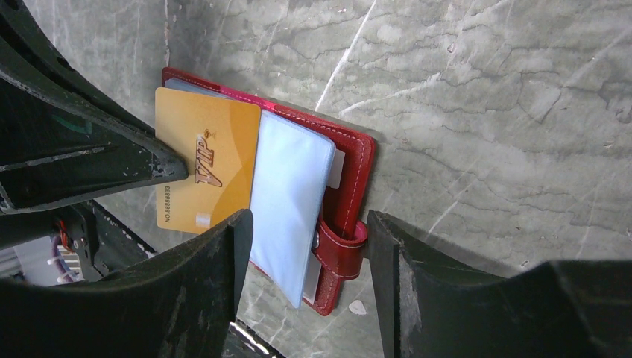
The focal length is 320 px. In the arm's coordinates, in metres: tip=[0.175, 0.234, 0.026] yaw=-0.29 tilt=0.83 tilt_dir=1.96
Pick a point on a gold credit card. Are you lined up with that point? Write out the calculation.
Gold credit card: at (207, 126)
Where the gripper would land if it went straight down: (313, 215)
Gap right in the picture ≈ -0.065 m
Gap up in the picture ≈ 0.038 m
Picture right, in the arm's axes = (cos(yaw), sin(yaw)) = (cos(-0.29), sin(-0.29)) = (0.958, -0.286)
Picture up, in the arm's axes = (-sin(yaw), cos(yaw)) = (0.286, 0.958)
Move = gap right · picture right + gap up · picture up = -0.065 · (0.958, -0.286) + 0.038 · (0.286, 0.958) = (-0.051, 0.055) m
Target = tip + move = (0.175, 0.234) + (-0.051, 0.055) = (0.124, 0.289) m
Length of the move = √((-0.051)² + 0.055²) = 0.075 m
Lined up (within 0.02 m)? 0.075 ≥ 0.02, so no
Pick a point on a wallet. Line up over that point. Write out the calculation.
Wallet: at (340, 231)
Where the gripper would land if it went straight down: (313, 215)
Gap right in the picture ≈ 0.011 m
Gap up in the picture ≈ -0.008 m
Picture right, in the arm's axes = (cos(yaw), sin(yaw)) = (cos(-0.29), sin(-0.29)) = (0.958, -0.286)
Picture up, in the arm's axes = (-sin(yaw), cos(yaw)) = (0.286, 0.958)
Move = gap right · picture right + gap up · picture up = 0.011 · (0.958, -0.286) + (-0.008) · (0.286, 0.958) = (0.008, -0.011) m
Target = tip + move = (0.175, 0.234) + (0.008, -0.011) = (0.183, 0.223) m
Length of the move = √(0.008² + (-0.011)²) = 0.014 m
Lined up before moving (within 0.02 m)? 0.014 < 0.02, so yes
